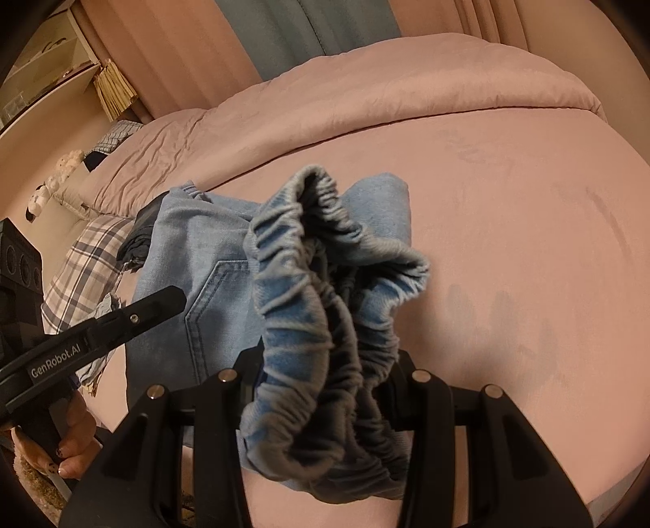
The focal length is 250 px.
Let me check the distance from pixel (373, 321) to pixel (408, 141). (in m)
0.409 metres
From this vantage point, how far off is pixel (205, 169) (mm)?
575 millimetres
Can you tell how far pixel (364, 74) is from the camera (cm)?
52.6 centimetres
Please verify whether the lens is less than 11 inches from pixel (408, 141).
No
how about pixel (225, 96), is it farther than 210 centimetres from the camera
No
